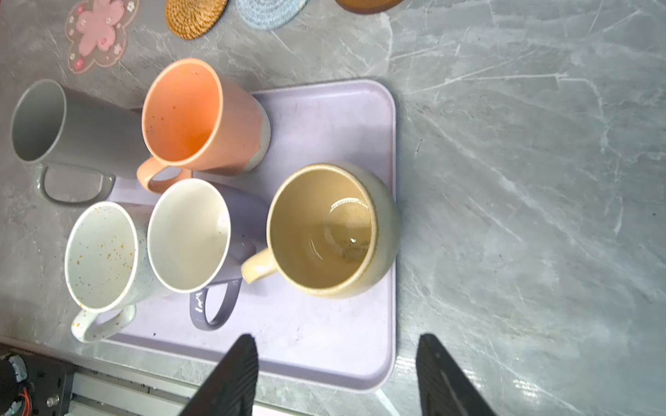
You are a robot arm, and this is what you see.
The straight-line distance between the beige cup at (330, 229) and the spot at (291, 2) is 252 millimetres.
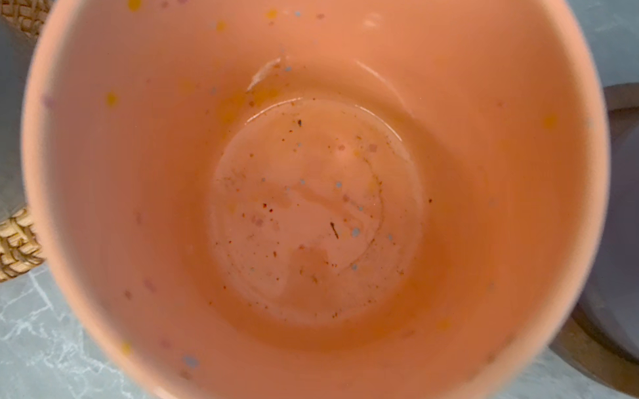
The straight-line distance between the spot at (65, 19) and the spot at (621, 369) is 188 millimetres.
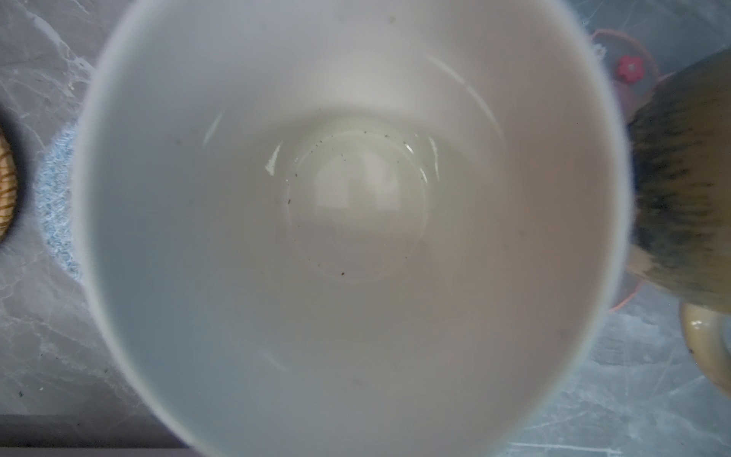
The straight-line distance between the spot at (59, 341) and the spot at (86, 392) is 33 millimetres.
